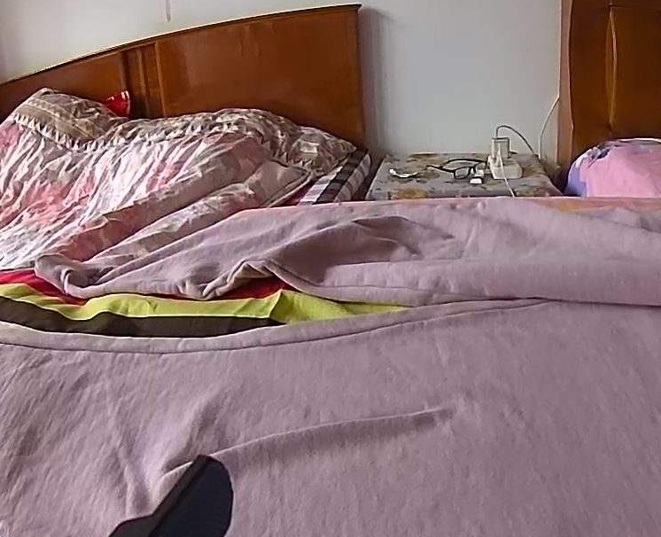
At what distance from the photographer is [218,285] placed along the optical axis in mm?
476

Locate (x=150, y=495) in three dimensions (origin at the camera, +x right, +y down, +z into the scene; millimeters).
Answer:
(-105, 120, 272)

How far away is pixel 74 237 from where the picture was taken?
100.5cm

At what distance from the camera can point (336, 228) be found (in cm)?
50.8

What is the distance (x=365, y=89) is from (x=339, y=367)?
4.806ft

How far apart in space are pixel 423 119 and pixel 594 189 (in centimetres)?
65.2

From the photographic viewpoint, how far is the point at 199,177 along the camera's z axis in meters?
1.284

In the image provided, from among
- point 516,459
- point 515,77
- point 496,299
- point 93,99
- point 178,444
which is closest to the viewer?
point 516,459

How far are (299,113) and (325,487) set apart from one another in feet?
5.108

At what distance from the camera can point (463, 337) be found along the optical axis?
360mm

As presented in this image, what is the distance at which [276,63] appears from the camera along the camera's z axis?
1643mm

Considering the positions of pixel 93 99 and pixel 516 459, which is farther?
pixel 93 99

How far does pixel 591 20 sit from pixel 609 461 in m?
1.481

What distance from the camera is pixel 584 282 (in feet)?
1.245

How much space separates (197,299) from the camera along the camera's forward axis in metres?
0.480

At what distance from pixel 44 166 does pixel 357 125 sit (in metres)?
1.004

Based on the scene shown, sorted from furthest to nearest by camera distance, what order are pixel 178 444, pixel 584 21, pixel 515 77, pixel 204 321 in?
pixel 515 77
pixel 584 21
pixel 204 321
pixel 178 444

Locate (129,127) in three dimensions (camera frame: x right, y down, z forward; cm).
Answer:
(-65.9, -44.8, 163.4)

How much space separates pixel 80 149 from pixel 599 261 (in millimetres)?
1605

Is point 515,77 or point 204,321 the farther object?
point 515,77

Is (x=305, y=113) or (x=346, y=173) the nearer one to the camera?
(x=346, y=173)

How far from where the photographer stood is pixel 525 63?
5.015 feet

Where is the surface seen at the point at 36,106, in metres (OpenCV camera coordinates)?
(-1.035, -0.551, 1.626)
